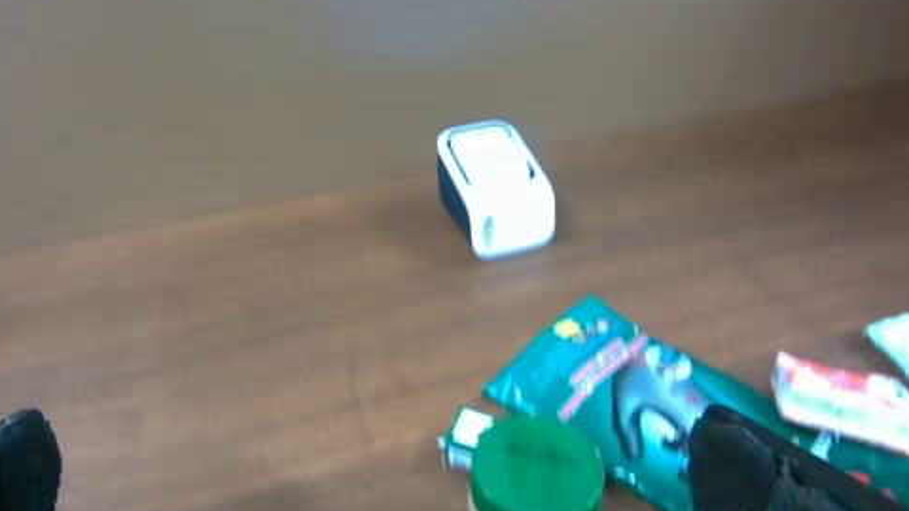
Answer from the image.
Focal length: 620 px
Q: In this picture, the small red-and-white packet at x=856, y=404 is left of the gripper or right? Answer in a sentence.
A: For alignment with the small red-and-white packet at x=856, y=404, the direction of travel is right.
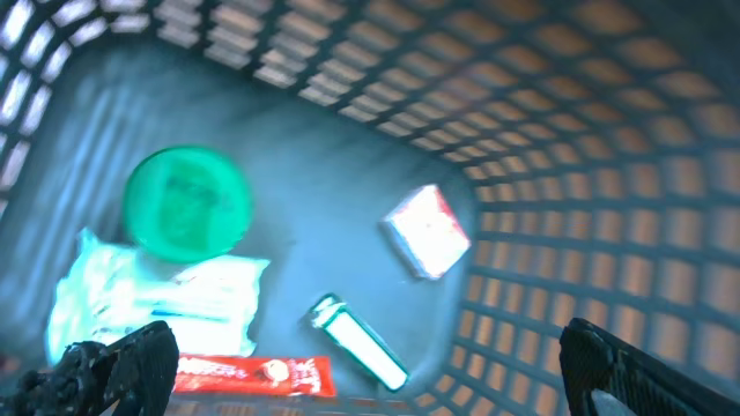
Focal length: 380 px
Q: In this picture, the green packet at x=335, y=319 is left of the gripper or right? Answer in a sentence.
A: For alignment with the green packet at x=335, y=319, the direction of travel is left.
